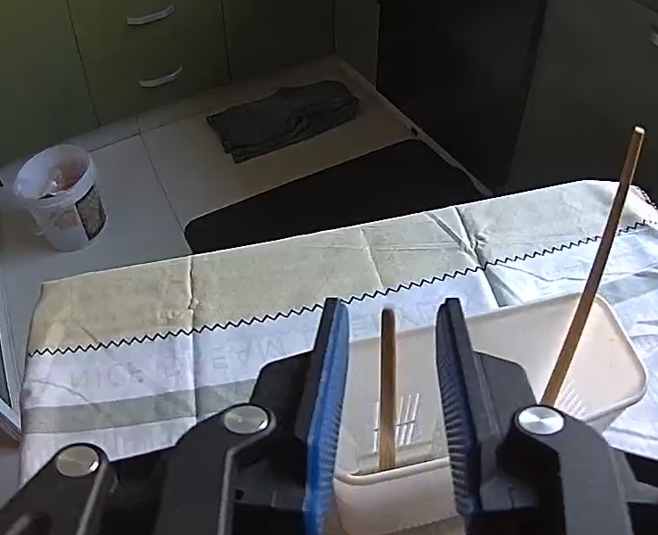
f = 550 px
### The spot at (206, 58) or the spot at (510, 178): which one is farther away from the camera?
the spot at (206, 58)

### Which of the spot at (106, 46) and the spot at (247, 138) is at the front, depth-wise?
the spot at (106, 46)

### How far is the spot at (520, 16) from me, looking through this camera?
about 102 centimetres

